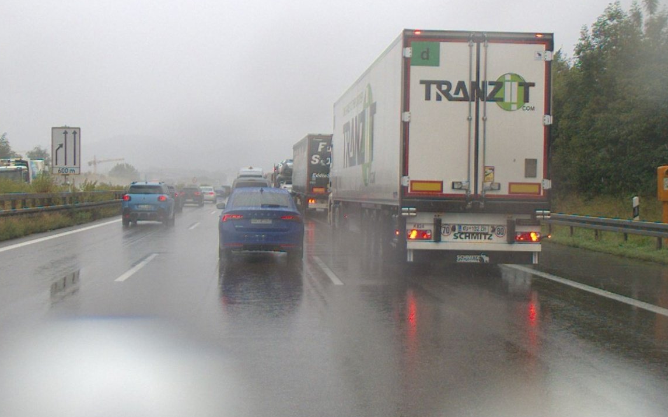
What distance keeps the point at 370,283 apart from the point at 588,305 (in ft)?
11.9

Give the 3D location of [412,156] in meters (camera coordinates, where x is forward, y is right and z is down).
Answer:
(16.01, 1.33, -0.84)

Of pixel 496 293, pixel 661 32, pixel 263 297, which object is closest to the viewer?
pixel 263 297

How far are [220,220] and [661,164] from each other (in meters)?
17.1

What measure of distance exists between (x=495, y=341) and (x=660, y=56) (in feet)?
46.7

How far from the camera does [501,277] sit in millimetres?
40264

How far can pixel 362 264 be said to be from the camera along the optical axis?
16018mm

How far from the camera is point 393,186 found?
1610 centimetres

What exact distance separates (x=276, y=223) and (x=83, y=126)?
24.8 m

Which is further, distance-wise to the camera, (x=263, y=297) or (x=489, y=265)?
(x=489, y=265)

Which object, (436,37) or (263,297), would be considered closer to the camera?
(436,37)

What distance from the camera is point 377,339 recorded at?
52.8ft

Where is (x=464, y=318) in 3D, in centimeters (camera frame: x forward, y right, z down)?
(4059, 553, 443)

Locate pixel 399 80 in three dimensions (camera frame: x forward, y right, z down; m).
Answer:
(15.97, 1.11, -2.05)

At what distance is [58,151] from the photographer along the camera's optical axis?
4073 cm

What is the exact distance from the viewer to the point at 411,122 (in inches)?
631

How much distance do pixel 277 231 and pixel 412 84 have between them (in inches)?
165

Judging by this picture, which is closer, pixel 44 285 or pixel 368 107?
pixel 368 107

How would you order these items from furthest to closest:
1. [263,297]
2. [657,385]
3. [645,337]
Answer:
1. [263,297]
2. [645,337]
3. [657,385]

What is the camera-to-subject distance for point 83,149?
1601 inches

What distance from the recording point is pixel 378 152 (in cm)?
1611

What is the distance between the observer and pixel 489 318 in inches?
1593

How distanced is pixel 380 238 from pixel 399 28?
340 centimetres
